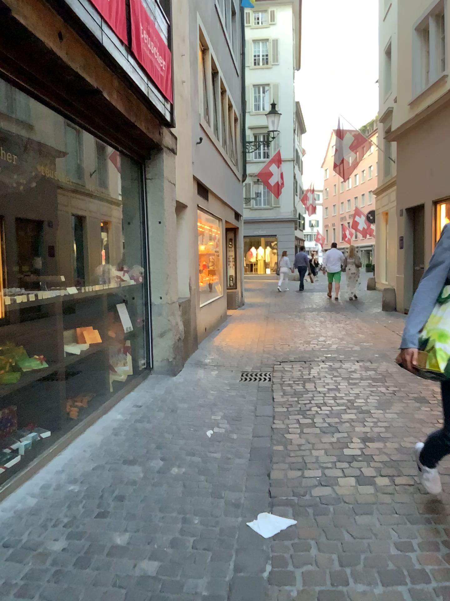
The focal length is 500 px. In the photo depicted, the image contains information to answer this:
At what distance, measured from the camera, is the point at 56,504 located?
2.68 m

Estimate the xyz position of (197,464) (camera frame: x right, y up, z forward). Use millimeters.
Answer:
(-176, -1105, 3250)

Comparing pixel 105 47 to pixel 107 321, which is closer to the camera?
pixel 105 47

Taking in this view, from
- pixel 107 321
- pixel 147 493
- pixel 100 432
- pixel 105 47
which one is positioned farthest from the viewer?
pixel 107 321

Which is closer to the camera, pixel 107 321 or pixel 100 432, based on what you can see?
pixel 100 432

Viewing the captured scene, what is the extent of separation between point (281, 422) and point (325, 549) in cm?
182

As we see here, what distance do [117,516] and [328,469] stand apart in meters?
1.31

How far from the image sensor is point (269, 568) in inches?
84.7

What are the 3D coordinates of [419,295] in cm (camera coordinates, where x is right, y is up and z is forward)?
(88, -1, 226)

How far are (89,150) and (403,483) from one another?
11.6 feet

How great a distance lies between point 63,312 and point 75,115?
1.52 metres

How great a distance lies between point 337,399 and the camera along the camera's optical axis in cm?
459

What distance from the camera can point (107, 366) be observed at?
4.71 metres

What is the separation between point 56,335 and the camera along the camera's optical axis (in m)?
3.52

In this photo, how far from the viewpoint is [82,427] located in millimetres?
3814

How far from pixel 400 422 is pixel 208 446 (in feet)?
4.93

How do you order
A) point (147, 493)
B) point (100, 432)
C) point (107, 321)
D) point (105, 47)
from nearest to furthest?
point (147, 493)
point (105, 47)
point (100, 432)
point (107, 321)

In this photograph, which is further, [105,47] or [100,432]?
[100,432]

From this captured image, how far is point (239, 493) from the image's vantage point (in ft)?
9.37

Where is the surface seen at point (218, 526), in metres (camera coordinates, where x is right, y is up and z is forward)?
(-0.03, -1.15, 2.49)

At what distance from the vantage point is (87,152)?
436 cm

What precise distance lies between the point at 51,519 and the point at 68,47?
2.73 m

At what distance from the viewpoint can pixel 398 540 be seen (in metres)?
2.30
